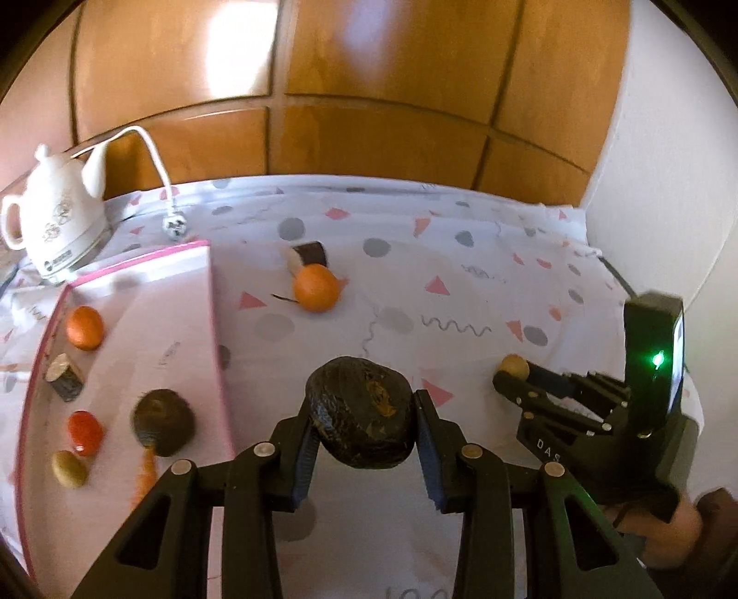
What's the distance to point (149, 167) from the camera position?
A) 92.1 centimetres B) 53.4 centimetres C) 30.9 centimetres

C) 30.9 centimetres

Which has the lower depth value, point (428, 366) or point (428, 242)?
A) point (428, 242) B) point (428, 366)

B) point (428, 366)

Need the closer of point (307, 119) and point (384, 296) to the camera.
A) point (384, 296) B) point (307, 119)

A) point (384, 296)

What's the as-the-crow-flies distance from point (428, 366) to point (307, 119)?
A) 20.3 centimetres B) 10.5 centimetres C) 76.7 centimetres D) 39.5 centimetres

D) 39.5 centimetres

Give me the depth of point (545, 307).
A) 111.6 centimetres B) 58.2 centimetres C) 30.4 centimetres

C) 30.4 centimetres

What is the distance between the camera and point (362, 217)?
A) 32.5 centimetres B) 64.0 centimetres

A) 32.5 centimetres

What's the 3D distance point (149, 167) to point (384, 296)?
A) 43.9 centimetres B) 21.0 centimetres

A) 43.9 centimetres

